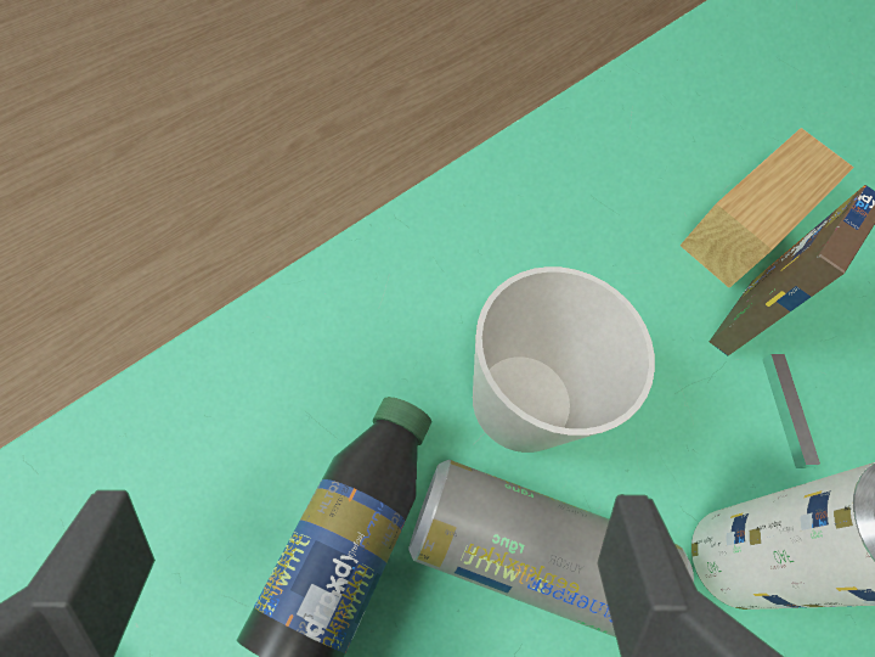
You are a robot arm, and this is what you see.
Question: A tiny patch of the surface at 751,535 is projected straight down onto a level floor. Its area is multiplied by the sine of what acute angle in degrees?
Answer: 0 deg

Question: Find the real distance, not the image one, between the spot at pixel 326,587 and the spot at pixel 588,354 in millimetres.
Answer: 187 mm

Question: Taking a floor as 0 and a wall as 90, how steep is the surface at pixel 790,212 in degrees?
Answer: 0 deg

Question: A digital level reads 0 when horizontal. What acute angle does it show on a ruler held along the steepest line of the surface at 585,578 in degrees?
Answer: 22 deg

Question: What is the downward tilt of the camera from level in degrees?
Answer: 63 deg

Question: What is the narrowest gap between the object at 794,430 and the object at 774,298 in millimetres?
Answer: 19 mm

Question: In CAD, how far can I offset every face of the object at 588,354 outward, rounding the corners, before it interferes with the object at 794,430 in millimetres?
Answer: 135 mm

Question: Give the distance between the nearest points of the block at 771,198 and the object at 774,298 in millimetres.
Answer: 8 mm

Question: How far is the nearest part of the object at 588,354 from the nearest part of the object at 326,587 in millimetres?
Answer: 28 mm

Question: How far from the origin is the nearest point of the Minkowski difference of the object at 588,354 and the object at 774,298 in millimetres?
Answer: 94 mm

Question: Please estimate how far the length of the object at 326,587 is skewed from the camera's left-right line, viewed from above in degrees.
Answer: 66 deg

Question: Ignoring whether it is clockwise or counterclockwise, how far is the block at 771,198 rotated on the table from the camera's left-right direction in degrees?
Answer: 43 deg

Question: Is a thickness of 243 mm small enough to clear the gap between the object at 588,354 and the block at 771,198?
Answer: nope

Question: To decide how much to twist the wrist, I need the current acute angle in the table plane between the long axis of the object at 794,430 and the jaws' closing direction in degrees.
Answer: 86 deg

